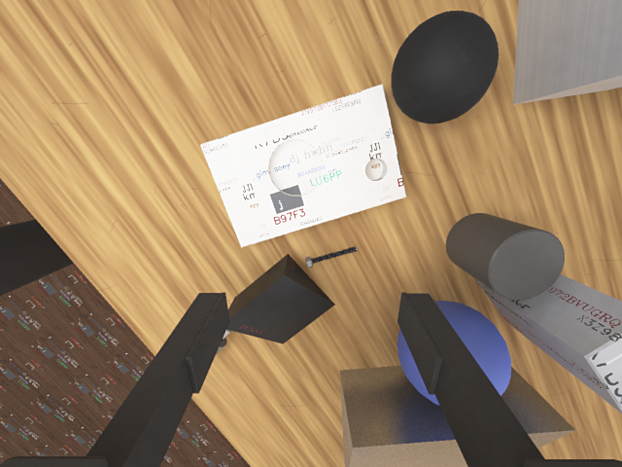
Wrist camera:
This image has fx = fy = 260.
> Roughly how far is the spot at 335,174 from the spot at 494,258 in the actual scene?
85 millimeters.
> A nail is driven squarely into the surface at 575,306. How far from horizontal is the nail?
0 deg.
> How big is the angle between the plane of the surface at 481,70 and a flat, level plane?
24 deg.
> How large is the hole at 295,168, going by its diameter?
29 millimeters.
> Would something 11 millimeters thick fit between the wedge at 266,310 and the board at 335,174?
Yep.
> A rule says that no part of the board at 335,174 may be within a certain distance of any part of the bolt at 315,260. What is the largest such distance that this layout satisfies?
20 millimeters.
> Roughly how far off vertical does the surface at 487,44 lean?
65 deg.
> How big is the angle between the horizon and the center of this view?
74 deg.
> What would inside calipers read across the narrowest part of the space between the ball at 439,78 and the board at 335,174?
3 millimeters.
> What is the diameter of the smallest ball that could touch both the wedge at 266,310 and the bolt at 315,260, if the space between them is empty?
4 millimeters.
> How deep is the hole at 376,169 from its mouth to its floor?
7 millimeters.
